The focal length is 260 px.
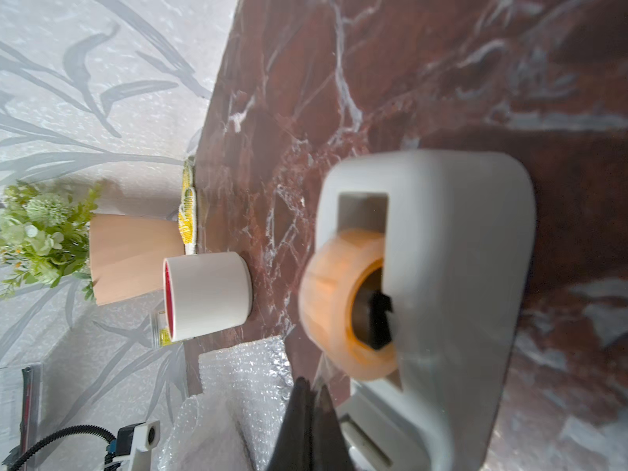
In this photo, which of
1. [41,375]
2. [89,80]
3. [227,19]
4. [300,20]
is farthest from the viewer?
[41,375]

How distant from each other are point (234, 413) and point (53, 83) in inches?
19.61

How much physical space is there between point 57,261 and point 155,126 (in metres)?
0.340

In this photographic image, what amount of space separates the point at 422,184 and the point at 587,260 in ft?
0.187

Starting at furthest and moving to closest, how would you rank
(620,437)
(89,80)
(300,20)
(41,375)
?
1. (41,375)
2. (89,80)
3. (300,20)
4. (620,437)

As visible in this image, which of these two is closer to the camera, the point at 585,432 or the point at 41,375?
the point at 585,432

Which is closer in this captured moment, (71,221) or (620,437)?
(620,437)

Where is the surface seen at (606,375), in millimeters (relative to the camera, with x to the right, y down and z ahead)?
(83, 37, 77)

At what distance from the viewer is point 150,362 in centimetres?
77.7

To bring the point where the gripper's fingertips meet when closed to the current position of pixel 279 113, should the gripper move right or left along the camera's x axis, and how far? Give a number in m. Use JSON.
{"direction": "left", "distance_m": 0.028}

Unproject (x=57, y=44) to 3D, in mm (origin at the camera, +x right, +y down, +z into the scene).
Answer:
(-320, -222, 323)

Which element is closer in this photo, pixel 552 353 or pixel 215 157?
pixel 552 353

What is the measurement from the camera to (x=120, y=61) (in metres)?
0.357

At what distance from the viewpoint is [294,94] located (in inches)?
8.09

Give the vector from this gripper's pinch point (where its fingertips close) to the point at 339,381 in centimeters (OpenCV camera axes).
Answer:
(1.9, 4.0, 8.3)

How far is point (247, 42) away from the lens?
27.2 centimetres

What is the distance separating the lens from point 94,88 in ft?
1.262

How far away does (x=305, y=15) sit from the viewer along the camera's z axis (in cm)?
18.8

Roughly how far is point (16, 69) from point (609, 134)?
56.5cm

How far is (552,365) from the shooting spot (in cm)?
8.7

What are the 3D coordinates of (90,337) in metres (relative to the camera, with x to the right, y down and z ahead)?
(-0.628, 0.268, 0.724)

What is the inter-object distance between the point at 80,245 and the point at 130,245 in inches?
4.12

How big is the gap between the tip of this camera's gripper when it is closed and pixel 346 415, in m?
0.031

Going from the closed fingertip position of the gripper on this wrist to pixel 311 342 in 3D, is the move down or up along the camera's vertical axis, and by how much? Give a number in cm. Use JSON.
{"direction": "down", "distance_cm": 2.6}

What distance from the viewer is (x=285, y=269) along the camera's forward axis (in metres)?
0.233

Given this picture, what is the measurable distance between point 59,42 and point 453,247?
1.603 ft

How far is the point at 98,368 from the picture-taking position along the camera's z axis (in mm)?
713
